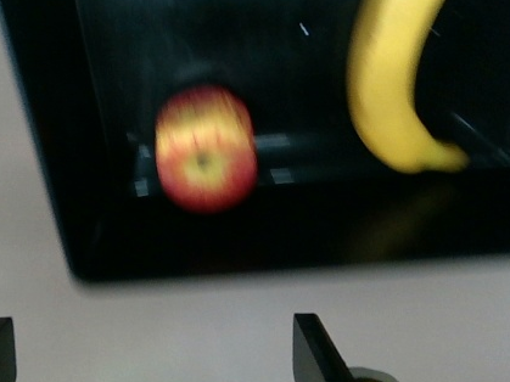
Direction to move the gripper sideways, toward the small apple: right.
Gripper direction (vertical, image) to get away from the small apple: down.
